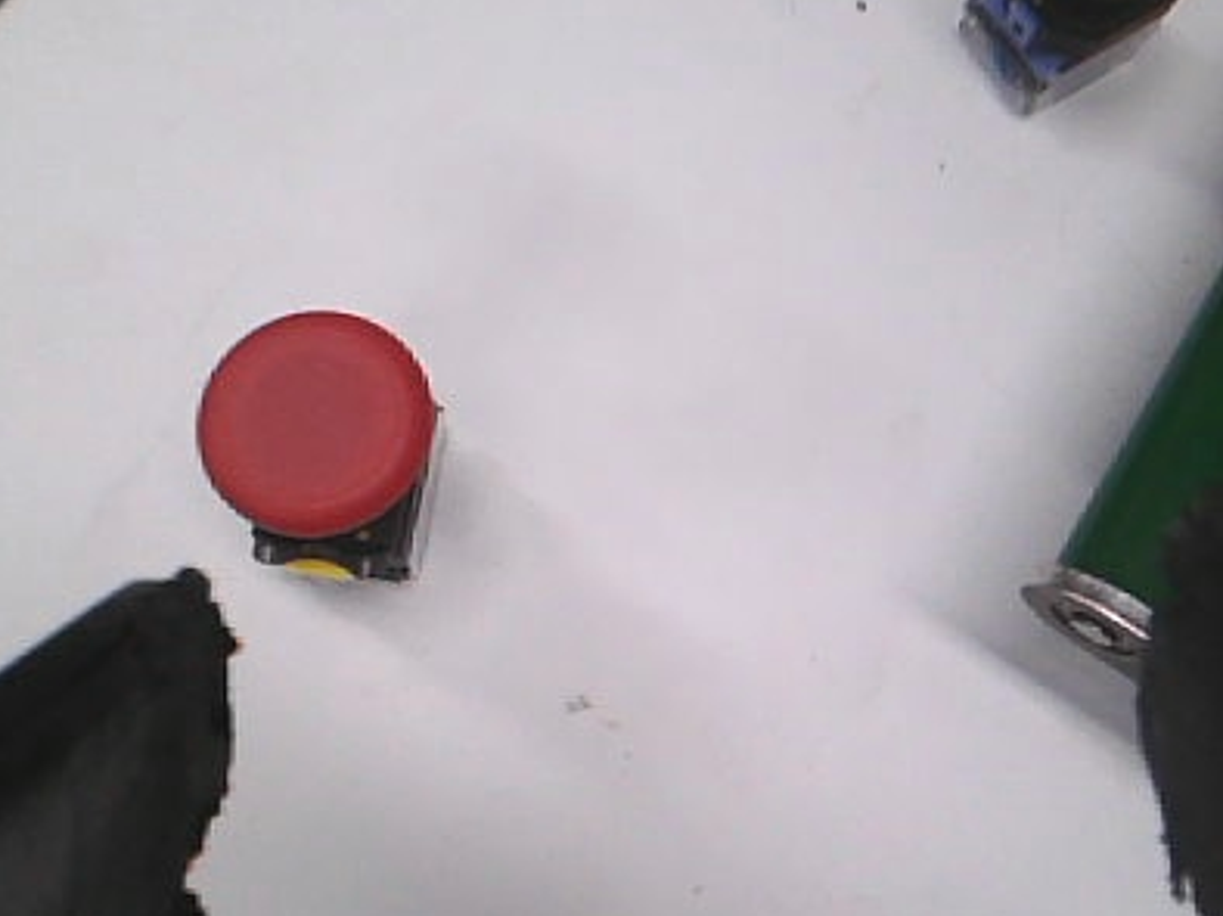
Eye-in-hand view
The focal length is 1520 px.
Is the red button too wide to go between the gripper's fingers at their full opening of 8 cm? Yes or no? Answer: no
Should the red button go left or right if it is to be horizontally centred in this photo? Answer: right
